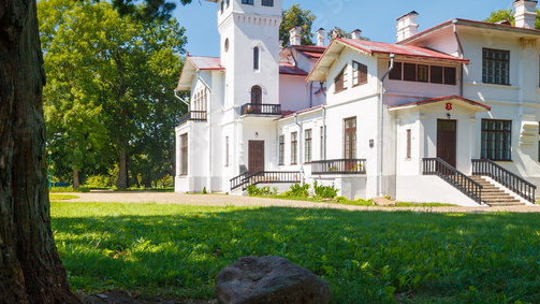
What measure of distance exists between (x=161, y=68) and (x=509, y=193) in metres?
26.3

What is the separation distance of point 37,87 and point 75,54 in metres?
33.0

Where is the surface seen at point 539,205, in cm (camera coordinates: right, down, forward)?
(952, 188, 1869)

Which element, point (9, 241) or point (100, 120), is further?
point (100, 120)

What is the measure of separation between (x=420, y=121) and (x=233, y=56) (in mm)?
11432

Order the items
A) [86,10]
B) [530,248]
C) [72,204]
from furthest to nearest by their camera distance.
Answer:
[86,10] > [72,204] > [530,248]

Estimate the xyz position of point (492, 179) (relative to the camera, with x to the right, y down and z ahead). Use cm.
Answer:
(880, 108, 2083)

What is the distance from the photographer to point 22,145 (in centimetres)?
279

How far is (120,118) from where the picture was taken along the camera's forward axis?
3763 cm

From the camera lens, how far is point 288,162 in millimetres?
28055

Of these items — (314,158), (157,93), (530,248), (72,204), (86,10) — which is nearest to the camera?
(530,248)

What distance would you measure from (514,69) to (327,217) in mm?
16476

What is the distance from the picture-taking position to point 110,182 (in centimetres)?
5435

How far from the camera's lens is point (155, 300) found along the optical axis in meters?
4.06

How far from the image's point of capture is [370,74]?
21.4 meters

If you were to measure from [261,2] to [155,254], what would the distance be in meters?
24.3

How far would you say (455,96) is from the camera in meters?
20.6

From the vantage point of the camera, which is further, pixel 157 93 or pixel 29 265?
pixel 157 93

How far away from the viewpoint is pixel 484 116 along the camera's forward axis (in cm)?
2227

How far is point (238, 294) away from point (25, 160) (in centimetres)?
148

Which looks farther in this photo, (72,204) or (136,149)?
(136,149)

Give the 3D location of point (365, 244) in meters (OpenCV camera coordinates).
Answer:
(1.16, 1.13, 6.40)

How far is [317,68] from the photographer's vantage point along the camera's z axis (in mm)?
25678
